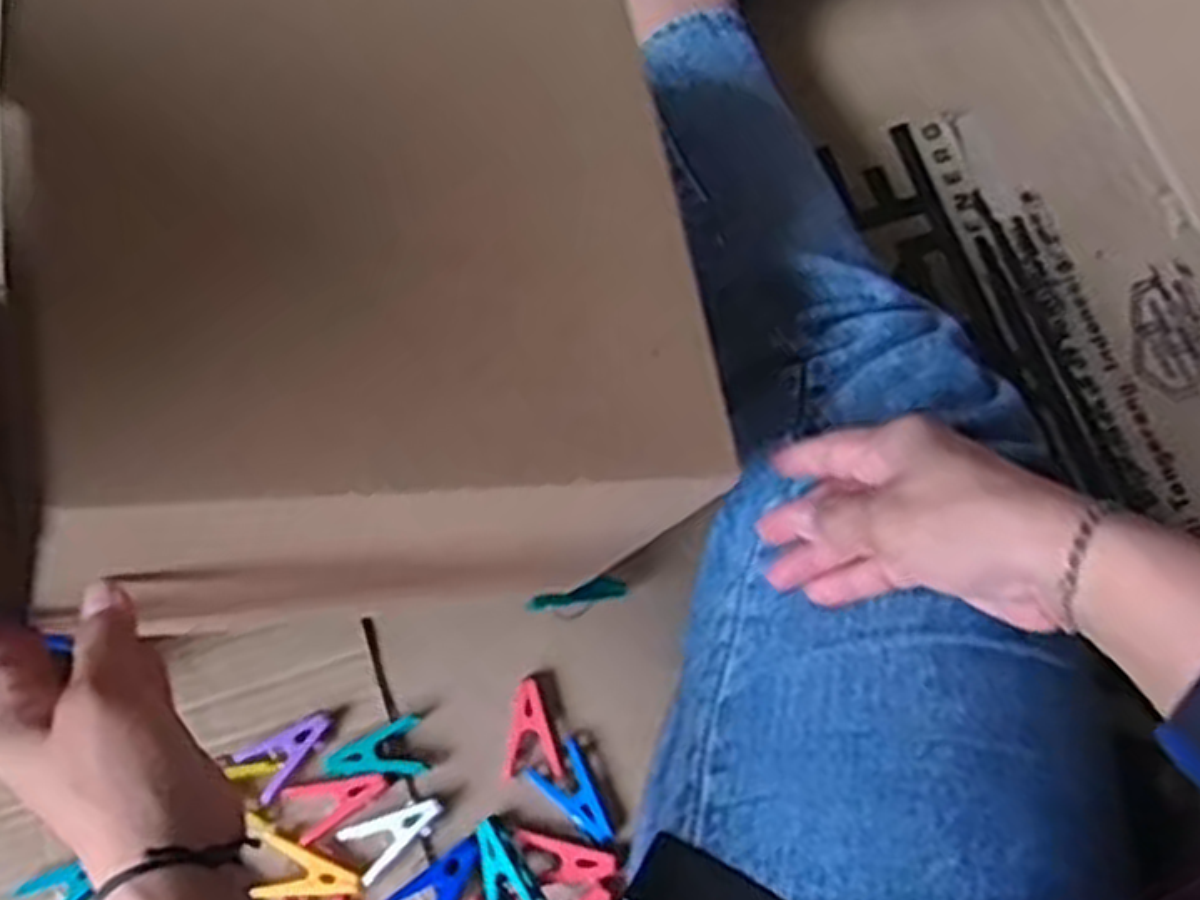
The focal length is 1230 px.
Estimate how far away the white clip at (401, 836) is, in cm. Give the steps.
Edge pixels: (437, 799), (365, 887)
Real size ~ 5.9 cm
Apparent size = sqrt((437 - 365)**2 + (887 - 799)**2) = 114 px
Depth = focal length * real size / apparent size = 1230 * 5.9 / 114 = 63.7 cm
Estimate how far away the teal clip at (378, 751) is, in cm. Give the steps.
Edge pixels: (325, 775), (426, 762)
Real size ~ 5.4 cm
Apparent size = sqrt((426 - 325)**2 + (775 - 762)**2) = 102 px
Depth = focal length * real size / apparent size = 1230 * 5.4 / 102 = 65.1 cm
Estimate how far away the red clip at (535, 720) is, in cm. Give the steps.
Edge pixels: (539, 673), (536, 768)
Real size ~ 5.1 cm
Apparent size = sqrt((539 - 536)**2 + (768 - 673)**2) = 95 px
Depth = focal length * real size / apparent size = 1230 * 5.1 / 95 = 66.0 cm
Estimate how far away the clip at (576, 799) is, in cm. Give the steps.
Edge pixels: (523, 770), (613, 842)
Real size ~ 6.1 cm
Apparent size = sqrt((613 - 523)**2 + (842 - 770)**2) = 115 px
Depth = focal length * real size / apparent size = 1230 * 6.1 / 115 = 65.2 cm
